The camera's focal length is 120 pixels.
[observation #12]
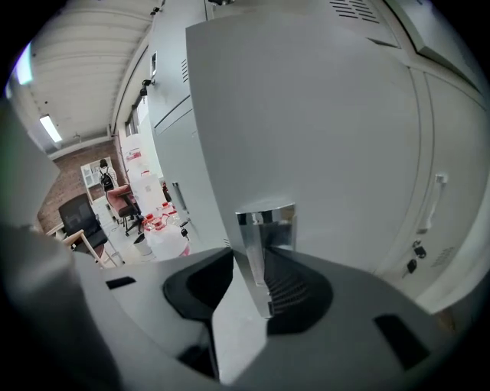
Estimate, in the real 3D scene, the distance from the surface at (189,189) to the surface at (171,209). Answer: roughly 97.5 centimetres
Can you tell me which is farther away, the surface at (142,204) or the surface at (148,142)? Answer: the surface at (148,142)
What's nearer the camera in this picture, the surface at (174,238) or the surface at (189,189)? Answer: the surface at (189,189)
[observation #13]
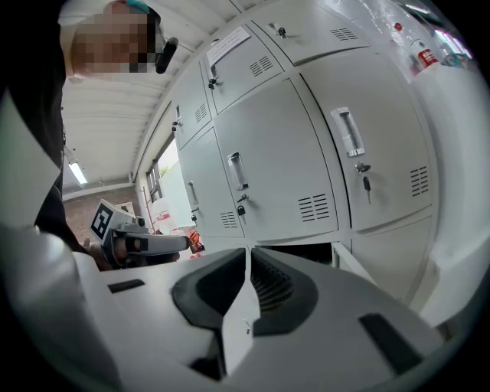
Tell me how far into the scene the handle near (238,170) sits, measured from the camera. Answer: roughly 33.1 centimetres
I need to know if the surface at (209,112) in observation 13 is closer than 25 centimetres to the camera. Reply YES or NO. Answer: NO
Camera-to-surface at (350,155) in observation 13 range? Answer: roughly 18.9 centimetres
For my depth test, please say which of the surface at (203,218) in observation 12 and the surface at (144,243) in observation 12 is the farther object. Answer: the surface at (144,243) in observation 12
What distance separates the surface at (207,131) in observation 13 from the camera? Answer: roughly 40.1 centimetres
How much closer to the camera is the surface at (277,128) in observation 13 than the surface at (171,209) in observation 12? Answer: 76.2 centimetres
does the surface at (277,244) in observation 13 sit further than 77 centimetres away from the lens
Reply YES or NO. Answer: NO
